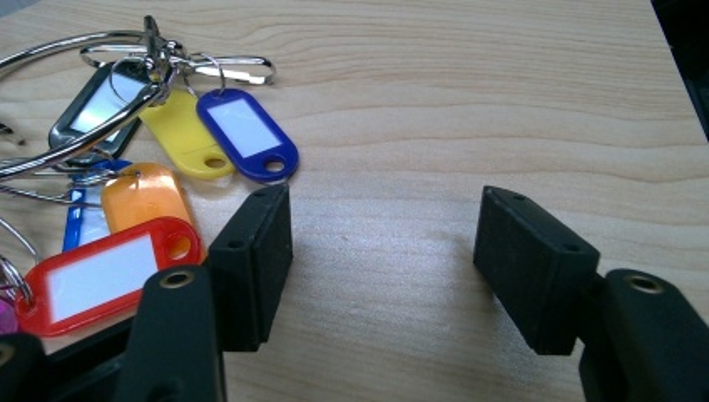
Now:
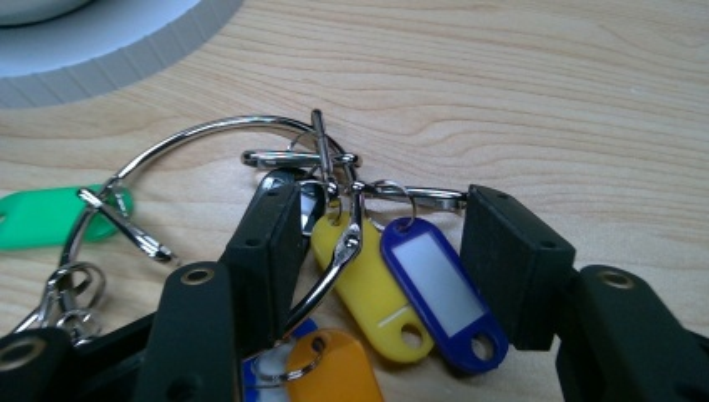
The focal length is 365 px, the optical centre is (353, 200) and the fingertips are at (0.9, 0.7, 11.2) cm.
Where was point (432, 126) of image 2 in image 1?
[258, 31]
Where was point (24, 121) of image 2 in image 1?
out of view
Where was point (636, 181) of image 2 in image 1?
[419, 53]
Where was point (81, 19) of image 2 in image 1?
out of view
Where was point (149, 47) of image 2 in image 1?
out of view
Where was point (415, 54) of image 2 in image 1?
out of view
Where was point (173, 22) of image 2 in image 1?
out of view
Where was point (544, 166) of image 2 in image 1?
[347, 49]
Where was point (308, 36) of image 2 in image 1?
out of view
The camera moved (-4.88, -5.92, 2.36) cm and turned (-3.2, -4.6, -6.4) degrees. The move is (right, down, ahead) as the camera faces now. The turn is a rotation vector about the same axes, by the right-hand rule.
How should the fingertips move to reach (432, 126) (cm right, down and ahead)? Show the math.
In image 1: (258, 31)
Lens distortion: small
Without the rotation = (258, 31) rotated by (3.2, 4.6, 6.4) degrees = (307, 0)
Parallax in y = 0 - 126 = -126 px
Pixels from centre = 0 - 200 = -200 px
Depth = (focal length * move down - pixels from centre * move ahead) / parallax = (365 * (-5.92) - (-200) * 2.36) / (-126) = (-2160.8 - (-472)) / (-126) = -1688.8 / (-126) = 13.4 cm
Right of the camera = (x - centre x) * depth / focal length = (432 - 353) * 13.4 / 365 = 2.9 cm
Down from the camera = (y - centre y) * depth / focal length = (126 - 200) * 13.4 / 365 = -2.7 cm
From the fingertips = (right, down, depth) - fingertips = (2.9, -2.7, 13.4) - (0.9, 0.7, 11.2) = (2.0, -3.4, 2.2) cm
Between the fingers? no
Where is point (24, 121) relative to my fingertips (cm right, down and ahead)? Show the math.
In image 1: out of view, so can't triangulate
Depth ~ 13.7 cm
Right of the camera ~ -12.5 cm
Down from the camera ~ -3.0 cm
From the fingertips = (right, down, depth) - fingertips = (-12.5, -3.0, 13.7) - (0.9, 0.7, 11.2) = (-13.4, -3.7, 2.5) cm
Between the fingers? no
